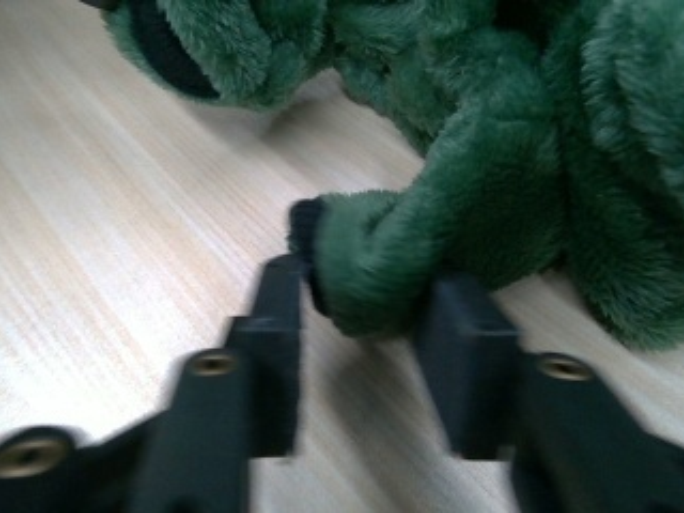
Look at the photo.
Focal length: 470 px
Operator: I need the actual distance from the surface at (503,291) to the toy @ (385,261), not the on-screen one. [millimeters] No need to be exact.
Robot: Best guess: 58 mm.
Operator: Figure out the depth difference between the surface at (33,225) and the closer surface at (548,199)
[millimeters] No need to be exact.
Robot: The surface at (33,225) sits 55 mm further back.
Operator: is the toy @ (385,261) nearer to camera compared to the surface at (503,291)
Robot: Yes
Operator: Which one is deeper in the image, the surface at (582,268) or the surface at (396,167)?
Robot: The surface at (396,167) is further away.
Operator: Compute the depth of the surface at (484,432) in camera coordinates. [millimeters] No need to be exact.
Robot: 74 mm, roughly.
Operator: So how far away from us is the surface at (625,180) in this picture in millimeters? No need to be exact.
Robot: It's about 99 mm away.
